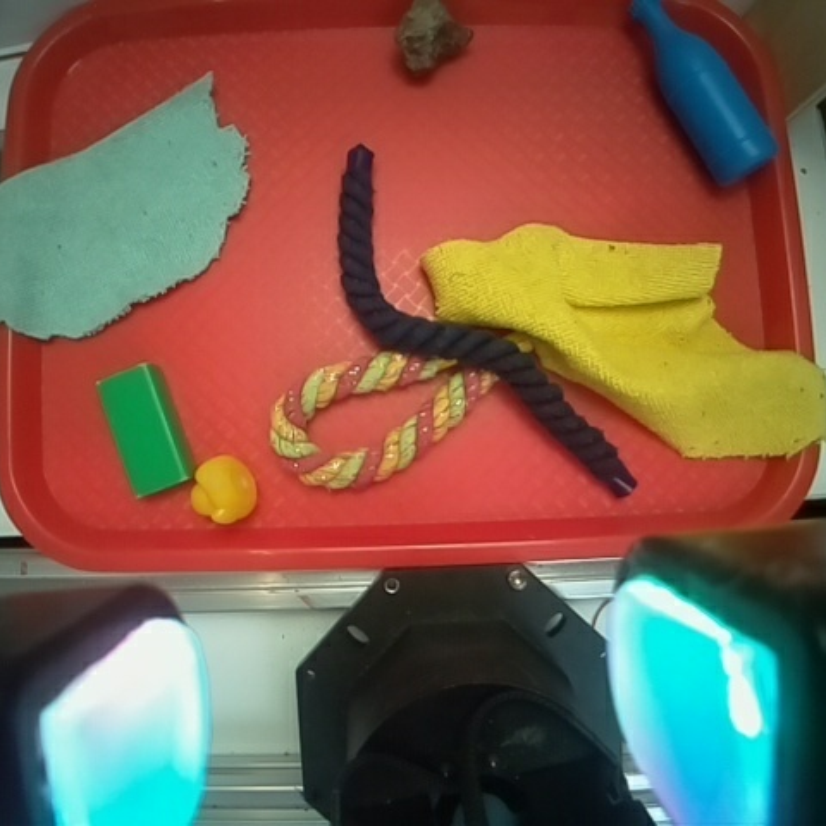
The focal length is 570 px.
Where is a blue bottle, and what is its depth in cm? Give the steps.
Location: (706, 90)
Endpoints: (666, 104), (727, 65)
Size in pixels = sqrt((727 - 666)^2 + (104 - 65)^2) = 72 px
True size: about 3.7 cm
Distance from the camera = focal length * true size / size in pixels = 570 * 3.7 / 72 = 29.3 cm
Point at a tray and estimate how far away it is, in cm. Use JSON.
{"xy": [406, 527], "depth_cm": 29.8}
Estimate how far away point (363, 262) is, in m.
0.30
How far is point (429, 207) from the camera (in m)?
0.31
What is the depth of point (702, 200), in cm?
31.6
